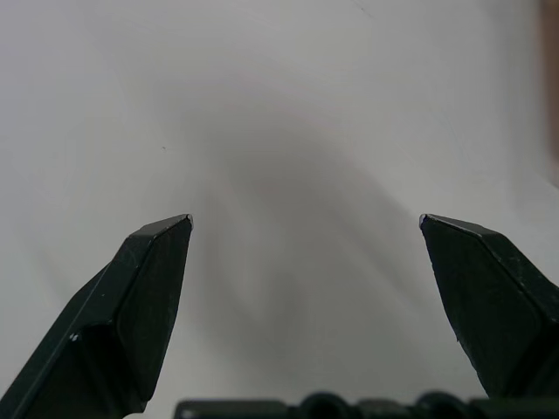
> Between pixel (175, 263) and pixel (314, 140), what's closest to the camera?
Between pixel (175, 263) and pixel (314, 140), the one closer to the camera is pixel (175, 263).
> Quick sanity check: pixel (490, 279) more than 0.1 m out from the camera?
no
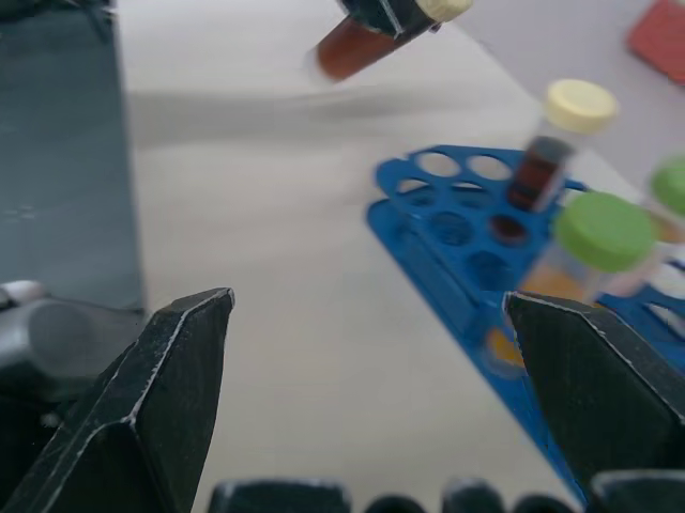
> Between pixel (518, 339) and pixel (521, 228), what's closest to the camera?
Between pixel (518, 339) and pixel (521, 228), the one closer to the camera is pixel (518, 339).
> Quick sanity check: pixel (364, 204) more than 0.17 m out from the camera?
yes
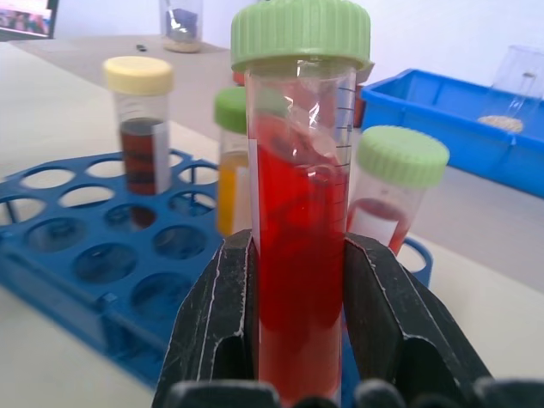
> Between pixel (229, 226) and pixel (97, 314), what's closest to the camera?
Between pixel (229, 226) and pixel (97, 314), the one closer to the camera is pixel (97, 314).
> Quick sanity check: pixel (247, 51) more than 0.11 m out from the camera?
no
